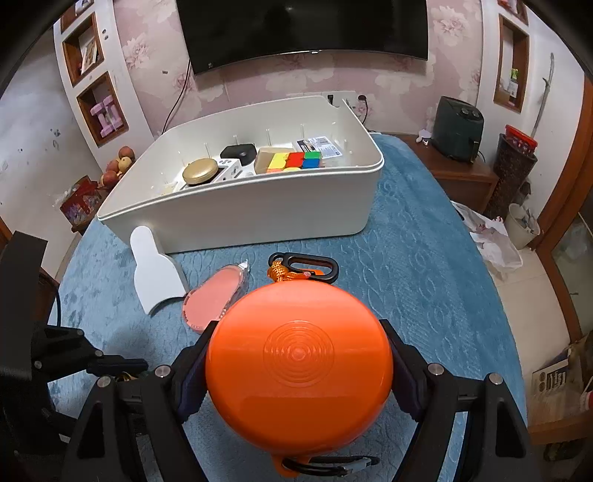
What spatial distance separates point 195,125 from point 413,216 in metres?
0.369

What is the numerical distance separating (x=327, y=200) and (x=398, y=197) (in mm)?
124

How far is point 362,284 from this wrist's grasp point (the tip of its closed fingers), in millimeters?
84

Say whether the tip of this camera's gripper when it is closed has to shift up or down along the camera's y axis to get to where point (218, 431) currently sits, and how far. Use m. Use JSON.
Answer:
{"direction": "down", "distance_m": 0.092}

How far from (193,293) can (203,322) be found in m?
0.034

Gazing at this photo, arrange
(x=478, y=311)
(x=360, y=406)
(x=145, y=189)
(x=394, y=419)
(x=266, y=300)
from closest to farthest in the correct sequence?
(x=360, y=406), (x=266, y=300), (x=394, y=419), (x=478, y=311), (x=145, y=189)

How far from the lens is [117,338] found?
18.1cm

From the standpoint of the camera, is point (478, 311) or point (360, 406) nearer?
point (360, 406)

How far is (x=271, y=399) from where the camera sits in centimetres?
7.0

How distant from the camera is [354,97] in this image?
0.865m

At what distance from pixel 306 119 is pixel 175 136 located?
234mm

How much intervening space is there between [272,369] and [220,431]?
0.115 metres

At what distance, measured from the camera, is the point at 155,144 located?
0.932 feet

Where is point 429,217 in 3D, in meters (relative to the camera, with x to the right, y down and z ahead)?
(0.148, -0.050, 0.228)

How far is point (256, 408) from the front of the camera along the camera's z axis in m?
0.067

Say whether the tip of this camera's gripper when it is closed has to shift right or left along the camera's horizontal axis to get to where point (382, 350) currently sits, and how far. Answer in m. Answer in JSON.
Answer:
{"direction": "right", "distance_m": 0.031}

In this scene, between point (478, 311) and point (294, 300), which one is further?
point (478, 311)

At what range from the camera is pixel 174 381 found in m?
0.065

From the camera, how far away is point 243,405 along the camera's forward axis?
0.223 feet

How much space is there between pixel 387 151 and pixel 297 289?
1.067 ft

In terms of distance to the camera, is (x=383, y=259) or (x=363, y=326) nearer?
(x=363, y=326)

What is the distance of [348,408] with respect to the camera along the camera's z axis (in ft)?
0.221

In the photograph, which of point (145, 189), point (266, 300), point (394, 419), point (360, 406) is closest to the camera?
point (360, 406)

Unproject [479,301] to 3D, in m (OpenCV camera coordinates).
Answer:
(0.167, 0.037, 0.163)

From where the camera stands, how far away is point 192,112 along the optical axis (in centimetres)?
87.0

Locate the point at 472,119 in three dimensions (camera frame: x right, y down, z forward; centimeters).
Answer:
(76.9, -63.4, 64.5)

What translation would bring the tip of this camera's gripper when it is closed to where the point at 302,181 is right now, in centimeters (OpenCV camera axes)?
(0.1, -9.7, 3.4)
